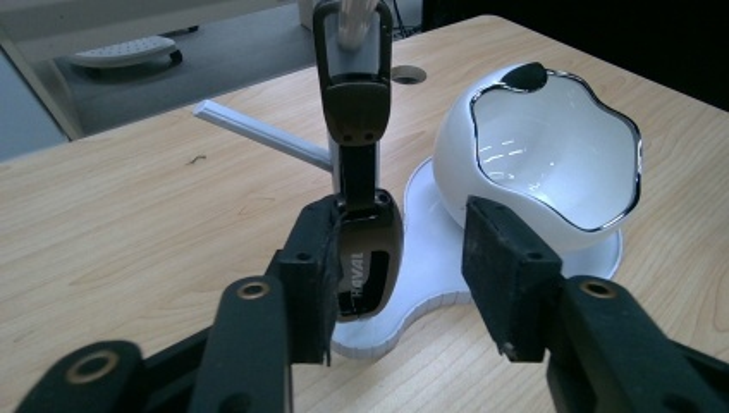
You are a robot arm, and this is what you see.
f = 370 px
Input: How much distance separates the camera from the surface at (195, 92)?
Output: 1496 mm
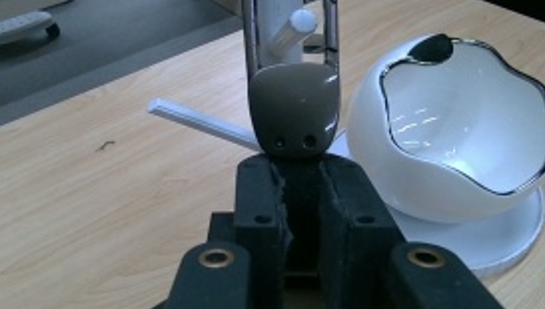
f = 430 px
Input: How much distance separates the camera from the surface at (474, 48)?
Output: 320 mm
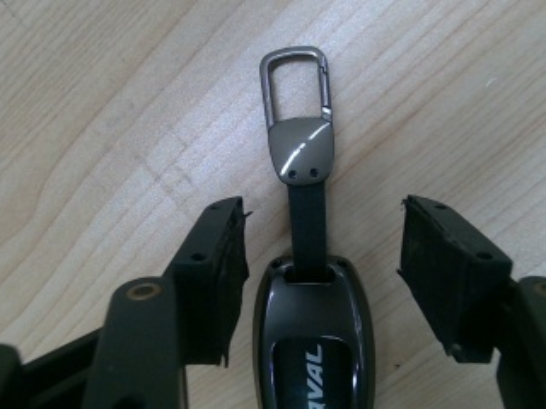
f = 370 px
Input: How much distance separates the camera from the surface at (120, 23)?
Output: 123 mm
